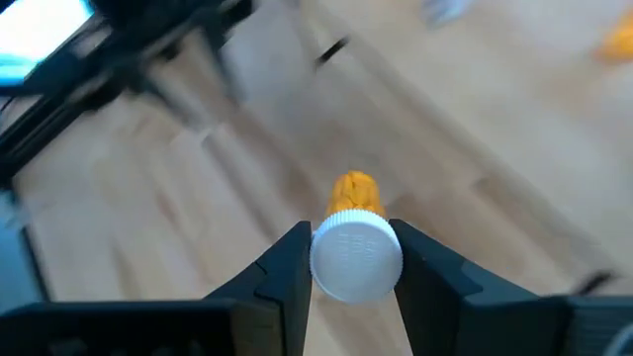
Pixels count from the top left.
Question: Work out how far the spot at pixel x=447, y=103 is from the camera's viewpoint. Measure in centimetres.
Answer: 38.1 cm

Question: I need to know: is the small orange medicine bottle at x=355, y=193 over 30 cm from the camera? True or false?
Answer: false

Question: How far away does the spot at pixel x=50, y=138 sit from the point where this was shot, in centimetres?
Answer: 55.6 cm

Question: Is the spot at pixel x=49, y=151 further back in the scene than the spot at pixel x=450, y=231? True or false?
Answer: true

Question: farther from camera: the spot at pixel x=315, y=330 or the spot at pixel x=422, y=313?
Answer: the spot at pixel x=315, y=330

